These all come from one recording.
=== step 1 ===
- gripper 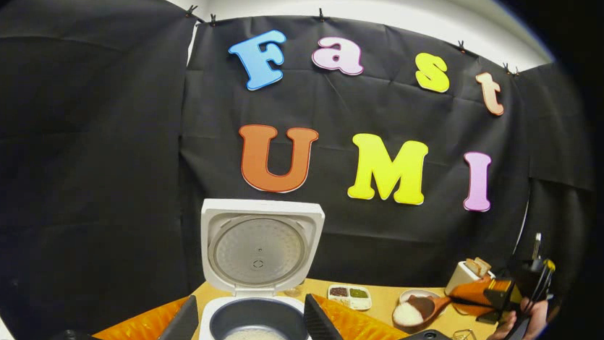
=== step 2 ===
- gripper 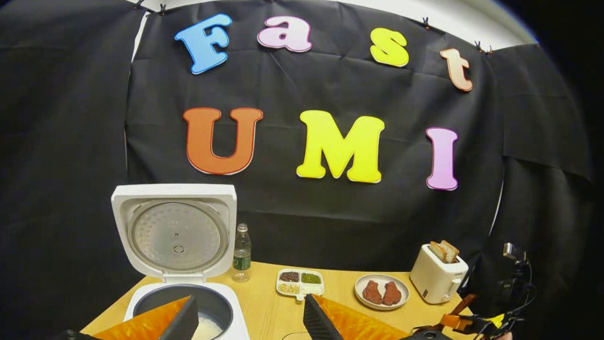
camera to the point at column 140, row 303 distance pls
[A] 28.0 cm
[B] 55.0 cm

A

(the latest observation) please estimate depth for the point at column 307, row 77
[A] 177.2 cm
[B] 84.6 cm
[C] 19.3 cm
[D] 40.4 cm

B

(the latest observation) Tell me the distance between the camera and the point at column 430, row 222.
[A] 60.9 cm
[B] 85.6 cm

B

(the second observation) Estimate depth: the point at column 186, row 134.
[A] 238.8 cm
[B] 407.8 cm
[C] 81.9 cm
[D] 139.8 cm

C

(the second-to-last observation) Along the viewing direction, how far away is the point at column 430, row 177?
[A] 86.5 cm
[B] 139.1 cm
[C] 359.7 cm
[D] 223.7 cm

A

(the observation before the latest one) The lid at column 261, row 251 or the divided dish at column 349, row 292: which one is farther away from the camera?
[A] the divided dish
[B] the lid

A

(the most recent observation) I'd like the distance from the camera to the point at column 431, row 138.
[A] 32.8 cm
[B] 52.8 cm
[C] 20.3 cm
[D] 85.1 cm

D

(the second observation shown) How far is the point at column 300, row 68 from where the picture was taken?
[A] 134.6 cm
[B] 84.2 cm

B

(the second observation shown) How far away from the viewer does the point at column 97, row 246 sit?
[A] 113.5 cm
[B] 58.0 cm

B

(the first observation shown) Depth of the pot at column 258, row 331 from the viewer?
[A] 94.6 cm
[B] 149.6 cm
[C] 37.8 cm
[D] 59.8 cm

C

